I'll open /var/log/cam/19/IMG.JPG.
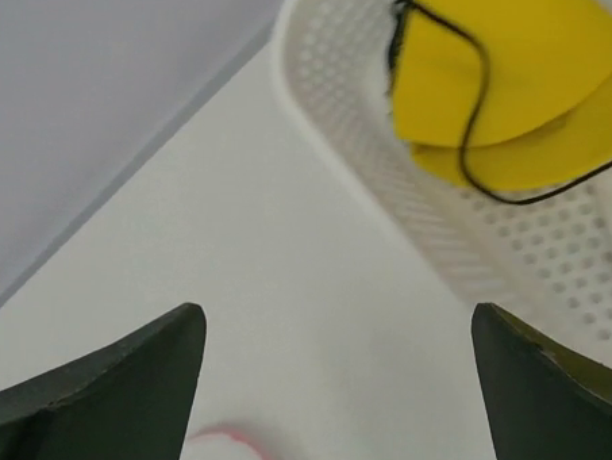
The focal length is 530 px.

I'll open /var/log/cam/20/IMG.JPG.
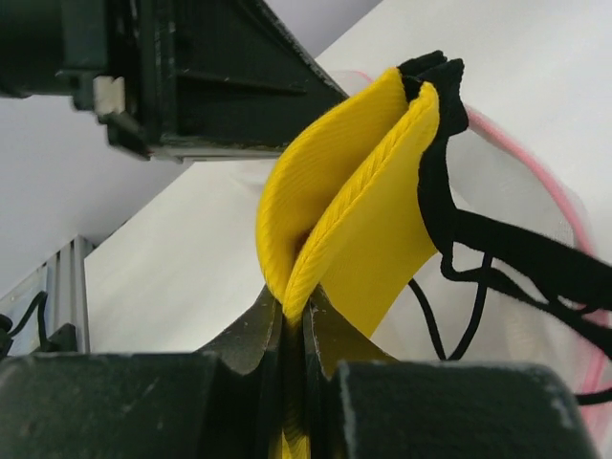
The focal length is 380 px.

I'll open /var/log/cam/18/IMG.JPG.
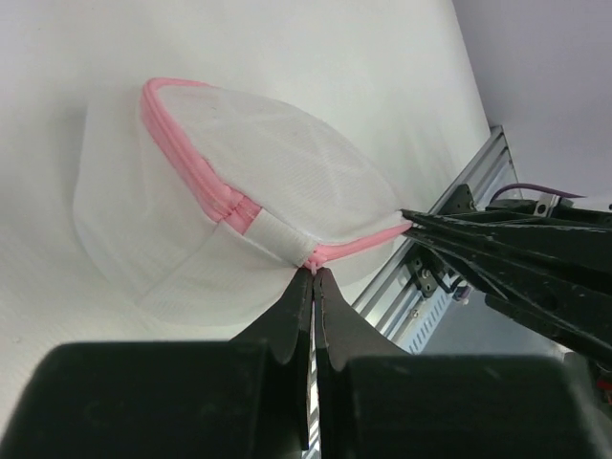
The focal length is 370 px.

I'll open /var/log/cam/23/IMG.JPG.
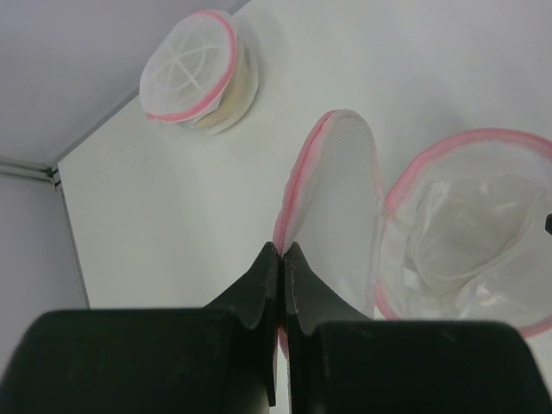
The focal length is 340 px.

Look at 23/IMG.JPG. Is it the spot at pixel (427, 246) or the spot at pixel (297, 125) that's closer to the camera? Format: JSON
{"result": "spot at pixel (427, 246)"}

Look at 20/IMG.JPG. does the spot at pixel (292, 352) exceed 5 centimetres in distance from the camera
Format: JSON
{"result": true}

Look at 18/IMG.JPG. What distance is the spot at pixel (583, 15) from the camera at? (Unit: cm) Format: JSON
{"result_cm": 54.5}

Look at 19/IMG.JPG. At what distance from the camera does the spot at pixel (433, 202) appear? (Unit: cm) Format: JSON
{"result_cm": 34.3}

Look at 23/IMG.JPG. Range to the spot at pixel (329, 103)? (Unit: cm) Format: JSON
{"result_cm": 45.4}

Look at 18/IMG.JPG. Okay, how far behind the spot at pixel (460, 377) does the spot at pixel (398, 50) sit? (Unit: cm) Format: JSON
{"result_cm": 45.1}

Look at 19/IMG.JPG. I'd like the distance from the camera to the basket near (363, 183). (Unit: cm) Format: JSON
{"result_cm": 29.2}

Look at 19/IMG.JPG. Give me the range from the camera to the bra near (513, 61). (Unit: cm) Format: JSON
{"result_cm": 30.2}

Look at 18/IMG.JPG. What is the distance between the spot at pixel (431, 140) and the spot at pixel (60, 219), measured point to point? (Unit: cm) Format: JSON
{"result_cm": 46.2}

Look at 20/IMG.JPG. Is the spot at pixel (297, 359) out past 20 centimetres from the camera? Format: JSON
{"result": false}

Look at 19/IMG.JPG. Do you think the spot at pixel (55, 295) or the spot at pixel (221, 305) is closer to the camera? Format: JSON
{"result": "spot at pixel (221, 305)"}

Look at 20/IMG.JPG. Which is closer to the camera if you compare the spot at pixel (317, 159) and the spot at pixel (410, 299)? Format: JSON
{"result": "spot at pixel (317, 159)"}

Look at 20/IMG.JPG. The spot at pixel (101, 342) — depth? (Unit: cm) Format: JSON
{"result_cm": 42.6}

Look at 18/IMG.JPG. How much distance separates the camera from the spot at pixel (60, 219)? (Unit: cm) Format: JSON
{"result_cm": 22.3}

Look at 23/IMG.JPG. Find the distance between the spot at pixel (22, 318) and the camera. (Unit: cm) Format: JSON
{"result_cm": 58.1}

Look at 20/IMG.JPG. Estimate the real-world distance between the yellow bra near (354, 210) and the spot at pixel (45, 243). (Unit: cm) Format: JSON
{"result_cm": 67.6}

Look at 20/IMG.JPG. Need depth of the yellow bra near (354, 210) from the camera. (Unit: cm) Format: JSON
{"result_cm": 10.0}

